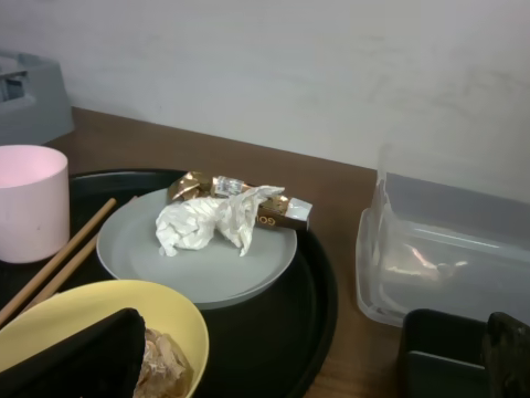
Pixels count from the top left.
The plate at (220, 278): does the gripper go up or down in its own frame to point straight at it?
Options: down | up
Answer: down
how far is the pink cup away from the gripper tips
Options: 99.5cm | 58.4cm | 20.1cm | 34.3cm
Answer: 34.3cm
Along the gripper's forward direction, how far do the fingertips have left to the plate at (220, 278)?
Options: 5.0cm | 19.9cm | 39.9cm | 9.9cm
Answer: 19.9cm
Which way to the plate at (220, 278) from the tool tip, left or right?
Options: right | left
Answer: left
